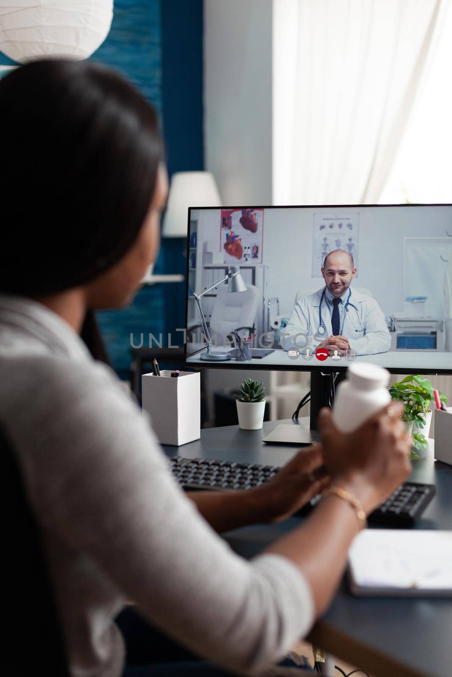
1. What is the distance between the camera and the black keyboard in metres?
Approx. 1.45 metres
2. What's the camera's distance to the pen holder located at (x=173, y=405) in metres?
Approx. 1.68 metres
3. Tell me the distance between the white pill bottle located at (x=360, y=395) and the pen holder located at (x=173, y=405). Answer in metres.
Approx. 0.55 metres
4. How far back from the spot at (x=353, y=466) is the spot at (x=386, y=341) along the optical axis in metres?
Approx. 0.50 metres
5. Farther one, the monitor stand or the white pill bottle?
The monitor stand
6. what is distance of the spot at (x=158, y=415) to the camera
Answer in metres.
Approx. 1.70 metres
